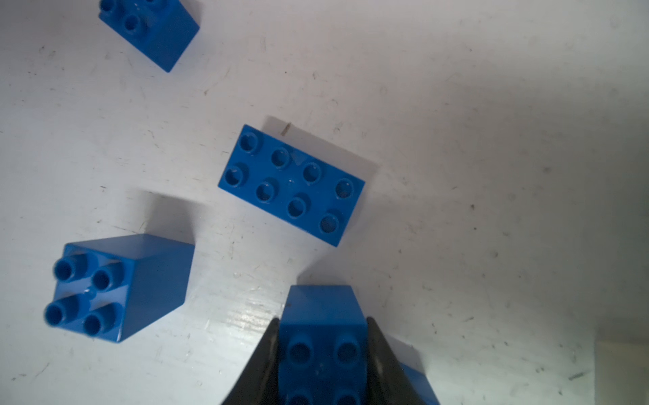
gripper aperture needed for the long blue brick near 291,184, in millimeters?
About 31 millimeters

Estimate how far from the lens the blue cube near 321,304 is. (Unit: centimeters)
About 9 centimeters

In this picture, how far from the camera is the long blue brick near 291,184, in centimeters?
About 11 centimeters

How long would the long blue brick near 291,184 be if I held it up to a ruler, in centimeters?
About 6 centimeters

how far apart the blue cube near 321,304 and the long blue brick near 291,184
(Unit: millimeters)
About 51 millimeters

